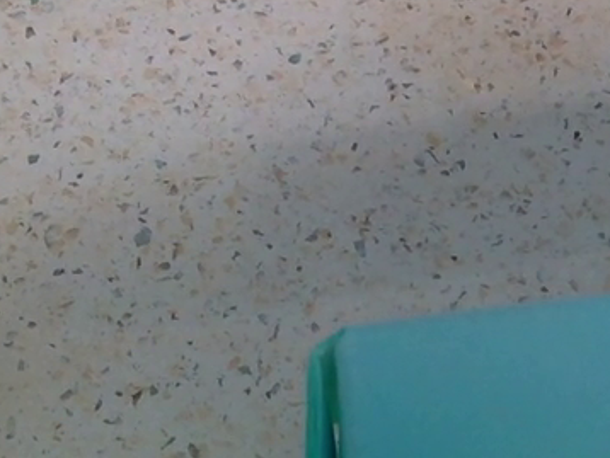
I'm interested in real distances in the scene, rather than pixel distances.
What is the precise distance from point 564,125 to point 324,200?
0.212ft

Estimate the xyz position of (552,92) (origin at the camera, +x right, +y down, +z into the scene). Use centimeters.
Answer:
(6.5, -3.6, 17.2)

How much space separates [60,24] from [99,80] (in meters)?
0.023

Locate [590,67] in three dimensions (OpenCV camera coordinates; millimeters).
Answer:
(75, -43, 173)

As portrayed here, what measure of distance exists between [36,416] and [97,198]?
56mm

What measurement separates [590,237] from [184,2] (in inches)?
5.02

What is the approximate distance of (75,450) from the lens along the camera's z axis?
152mm

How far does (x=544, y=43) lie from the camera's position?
17.7cm

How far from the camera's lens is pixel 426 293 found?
15.6 centimetres

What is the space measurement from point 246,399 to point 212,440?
0.012 m

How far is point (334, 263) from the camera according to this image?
16.1 cm

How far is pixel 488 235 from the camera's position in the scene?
16.0cm

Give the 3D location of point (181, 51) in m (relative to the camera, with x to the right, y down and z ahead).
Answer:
(-0.034, -0.048, 0.188)

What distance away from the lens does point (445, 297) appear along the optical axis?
0.155 m

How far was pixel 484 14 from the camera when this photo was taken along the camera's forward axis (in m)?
0.182

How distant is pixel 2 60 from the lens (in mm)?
193

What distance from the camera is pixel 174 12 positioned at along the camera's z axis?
0.193 meters

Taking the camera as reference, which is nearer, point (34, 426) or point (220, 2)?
point (34, 426)

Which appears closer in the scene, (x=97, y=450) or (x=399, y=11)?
(x=97, y=450)

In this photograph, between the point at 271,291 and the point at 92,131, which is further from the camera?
the point at 92,131

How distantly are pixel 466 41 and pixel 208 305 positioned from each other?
0.098 meters
